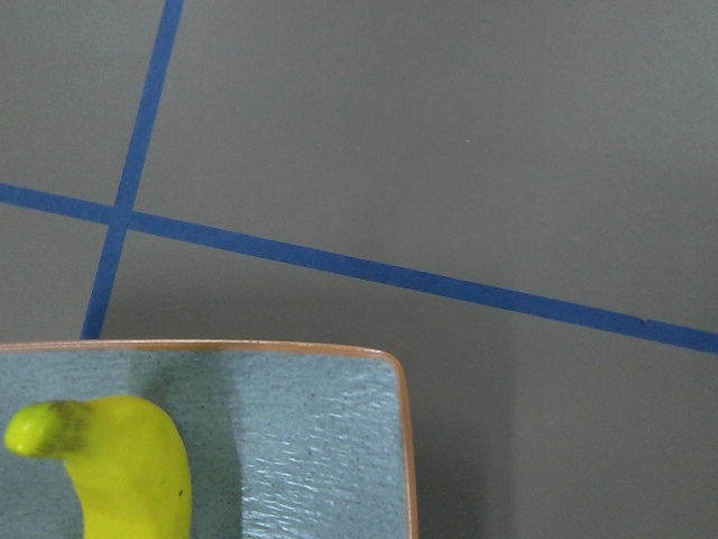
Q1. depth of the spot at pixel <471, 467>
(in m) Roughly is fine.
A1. 0.26 m

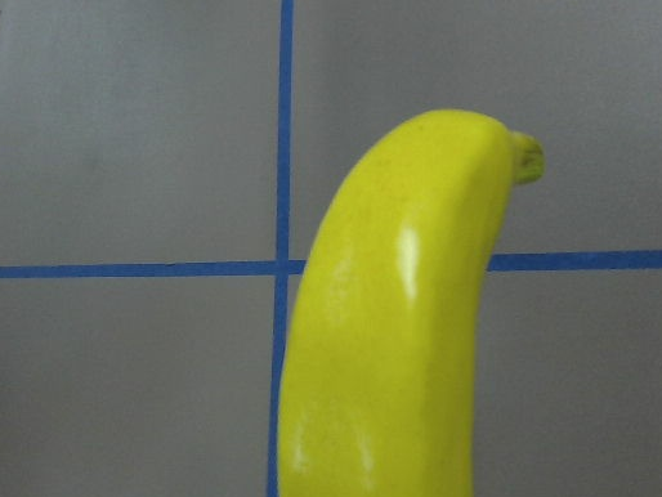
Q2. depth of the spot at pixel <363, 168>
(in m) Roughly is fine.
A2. 0.13 m

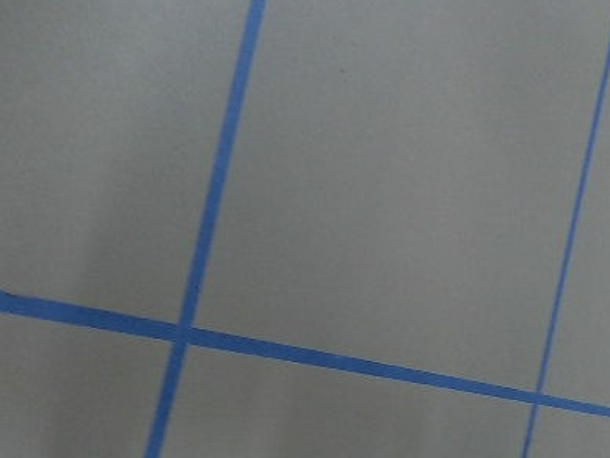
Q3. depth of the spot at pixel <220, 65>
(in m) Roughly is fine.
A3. 0.42 m

